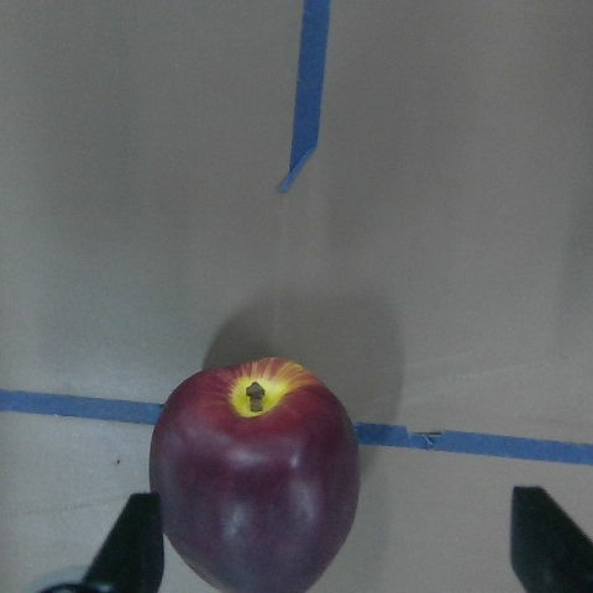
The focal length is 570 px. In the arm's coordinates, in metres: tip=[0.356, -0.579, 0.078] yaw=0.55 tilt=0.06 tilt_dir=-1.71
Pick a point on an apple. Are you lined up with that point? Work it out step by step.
Apple: pixel (256, 451)
Where the gripper would land: (330, 460)
Offset right in the image ≈ -0.024 m
Offset up in the image ≈ 0.005 m
Image right, in the arm's axes = (cos(yaw), sin(yaw)) = (cos(0.55), sin(0.55)) = (0.853, 0.523)
Image up, in the arm's axes = (-sin(yaw), cos(yaw)) = (-0.523, 0.853)
Move = offset right × image right + offset up × image up = -0.024 × (0.853, 0.523) + 0.005 × (-0.523, 0.853) = (-0.023, -0.008) m
New position = tip + move = (0.356, -0.579) + (-0.023, -0.008) = (0.333, -0.587) m
Length of the move = √((-0.023)² + (-0.008)²) = 0.024 m
Lined up (within 0.02 m)? 0.024 ≥ 0.02, so no
